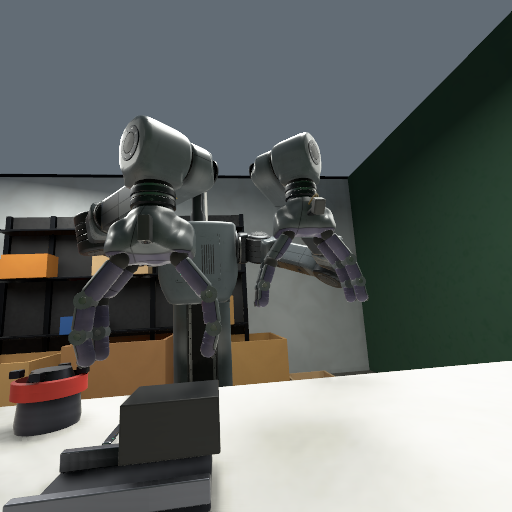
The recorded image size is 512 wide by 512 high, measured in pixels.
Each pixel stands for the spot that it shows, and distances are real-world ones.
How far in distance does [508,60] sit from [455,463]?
2.982 meters

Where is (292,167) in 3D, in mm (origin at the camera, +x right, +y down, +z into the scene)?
(67, -162, 543)

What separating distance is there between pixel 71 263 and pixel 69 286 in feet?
0.970

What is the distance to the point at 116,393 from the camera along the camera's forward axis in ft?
9.146

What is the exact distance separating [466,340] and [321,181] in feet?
9.872

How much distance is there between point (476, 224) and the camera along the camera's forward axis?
8.189 feet

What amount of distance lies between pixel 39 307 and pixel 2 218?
4.696ft

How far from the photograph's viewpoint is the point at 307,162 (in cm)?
53.1

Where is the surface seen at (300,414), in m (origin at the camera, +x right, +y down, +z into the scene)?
(0.079, 0.281, 0.527)

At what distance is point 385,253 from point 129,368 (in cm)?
324.9

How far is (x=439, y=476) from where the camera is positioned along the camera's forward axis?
32.1 centimetres

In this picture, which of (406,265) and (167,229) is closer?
(167,229)

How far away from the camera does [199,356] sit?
1195 millimetres

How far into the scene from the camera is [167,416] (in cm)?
30.3

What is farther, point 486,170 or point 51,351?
point 51,351

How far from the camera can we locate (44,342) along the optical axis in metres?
3.575

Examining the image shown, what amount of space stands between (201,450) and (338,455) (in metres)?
0.186

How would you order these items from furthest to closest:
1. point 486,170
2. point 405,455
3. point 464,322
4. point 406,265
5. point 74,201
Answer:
point 74,201, point 406,265, point 464,322, point 486,170, point 405,455

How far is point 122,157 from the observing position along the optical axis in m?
0.402

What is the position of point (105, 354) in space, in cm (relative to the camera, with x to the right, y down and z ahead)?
(-19.3, 12.6, 38.1)

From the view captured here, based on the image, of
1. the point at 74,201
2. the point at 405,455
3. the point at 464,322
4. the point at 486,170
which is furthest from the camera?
the point at 74,201

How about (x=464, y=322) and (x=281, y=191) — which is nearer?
(x=281, y=191)

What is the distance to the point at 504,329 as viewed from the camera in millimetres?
2281
